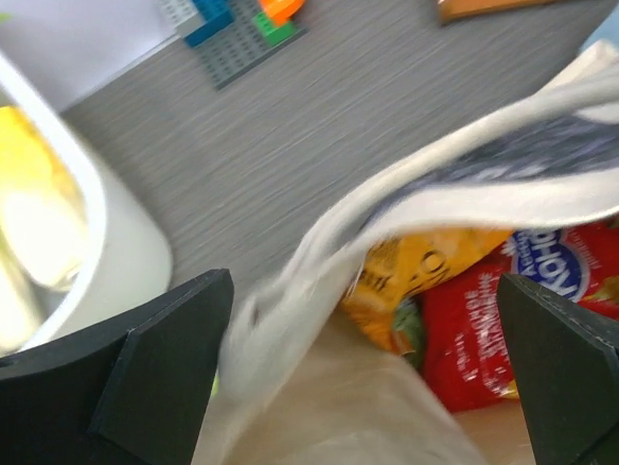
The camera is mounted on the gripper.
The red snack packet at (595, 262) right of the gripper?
Yes
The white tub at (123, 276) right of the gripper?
No
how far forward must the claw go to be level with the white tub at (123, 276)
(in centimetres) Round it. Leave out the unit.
14
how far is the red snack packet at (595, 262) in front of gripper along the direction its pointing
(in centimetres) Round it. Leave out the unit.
12
